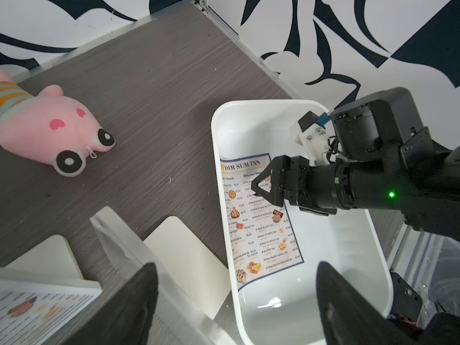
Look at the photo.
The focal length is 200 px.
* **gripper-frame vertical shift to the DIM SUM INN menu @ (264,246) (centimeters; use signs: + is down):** 19.8
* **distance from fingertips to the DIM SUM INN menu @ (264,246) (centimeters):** 28.0
